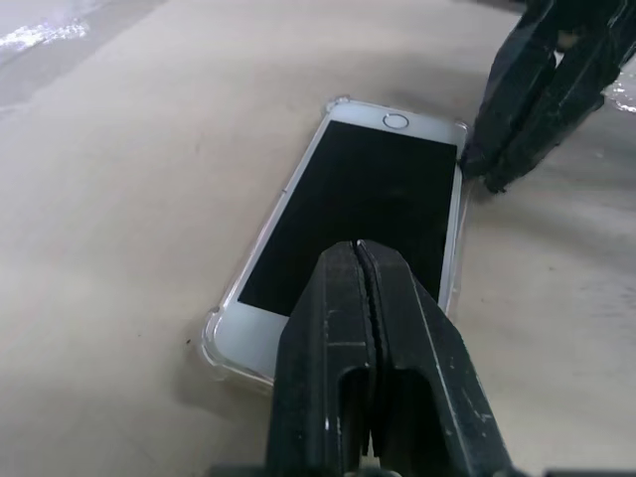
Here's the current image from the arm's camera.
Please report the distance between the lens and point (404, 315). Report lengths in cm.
About 6.5 cm.

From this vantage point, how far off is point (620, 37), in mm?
About 111 mm.

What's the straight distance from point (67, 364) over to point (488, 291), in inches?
About 4.5 in.

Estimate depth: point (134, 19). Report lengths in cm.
About 21.3 cm.

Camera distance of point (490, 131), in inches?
About 5.0 in.

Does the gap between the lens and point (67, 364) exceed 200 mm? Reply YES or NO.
NO.

